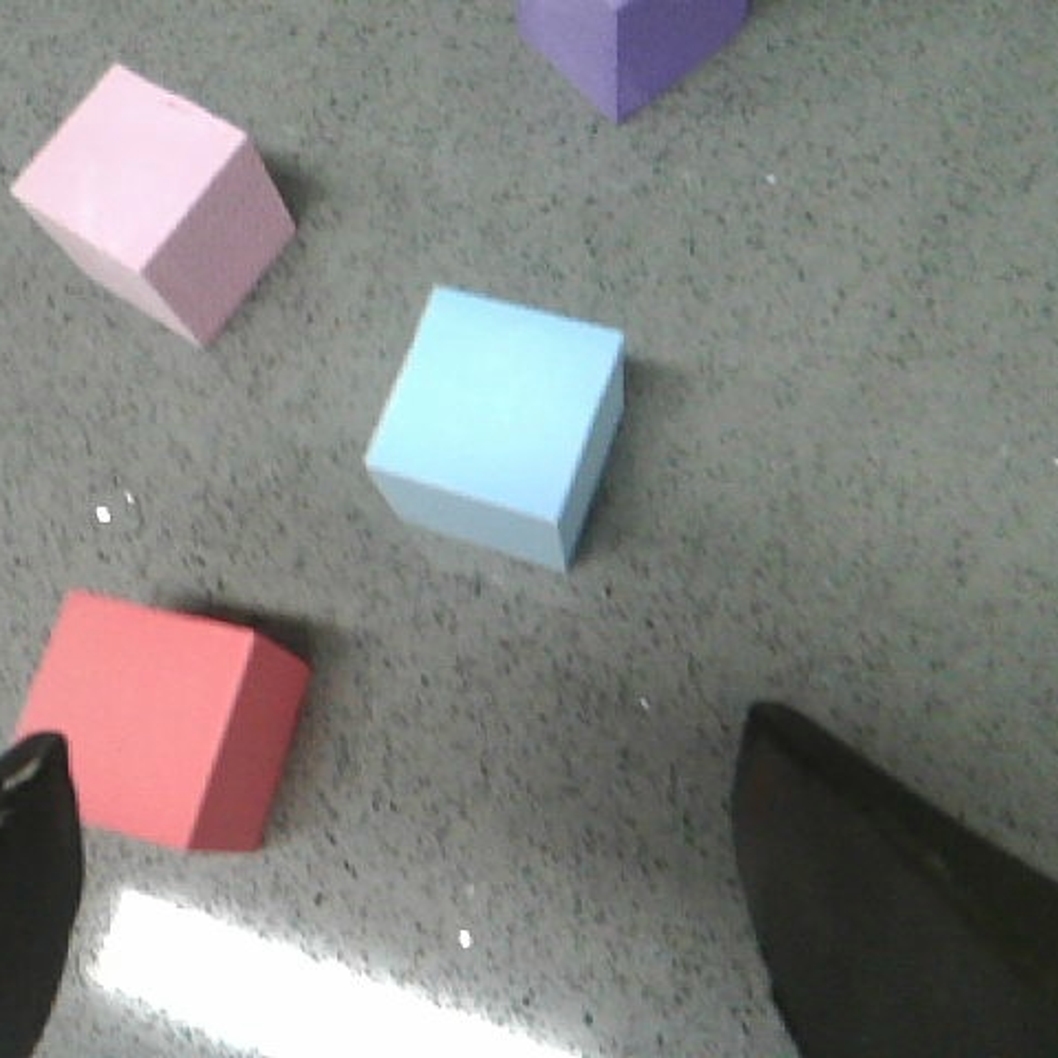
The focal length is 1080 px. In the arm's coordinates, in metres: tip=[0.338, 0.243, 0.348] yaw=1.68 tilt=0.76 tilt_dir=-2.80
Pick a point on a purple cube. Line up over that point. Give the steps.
Purple cube: pixel (620, 49)
Where the gripper would land: (591, 886)
Gap right in the image ≈ 0.035 m
Gap up in the image ≈ 0.262 m
Image right, in the arm's axes = (cos(yaw), sin(yaw)) = (cos(1.68), sin(1.68)) = (-0.109, 0.994)
Image up, in the arm's axes = (-sin(yaw), cos(yaw)) = (-0.994, -0.109)
Move = gap right × image right + gap up × image up = 0.035 × (-0.109, 0.994) + 0.262 × (-0.994, -0.109) = (-0.264, 0.006) m
Target = tip + move = (0.338, 0.243) + (-0.264, 0.006) = (0.074, 0.249) m
Length of the move = √((-0.264)² + 0.006²) = 0.264 m
Lined up already (within 0.02 m)? 0.264 ≥ 0.02, so no
